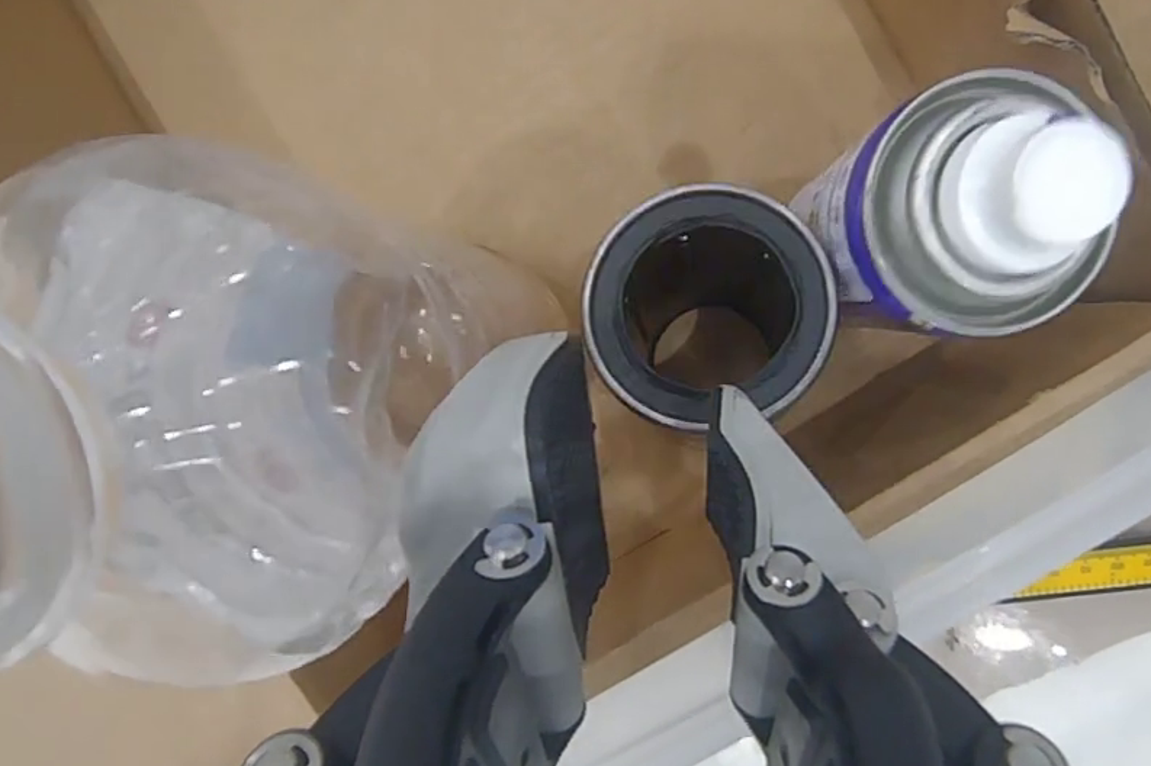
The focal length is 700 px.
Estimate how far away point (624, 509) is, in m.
0.217
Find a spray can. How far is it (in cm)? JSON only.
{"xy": [974, 213], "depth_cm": 10.2}
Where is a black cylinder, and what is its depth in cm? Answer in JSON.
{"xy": [710, 287], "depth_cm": 18.8}
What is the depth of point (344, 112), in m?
0.207
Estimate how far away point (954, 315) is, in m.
0.114
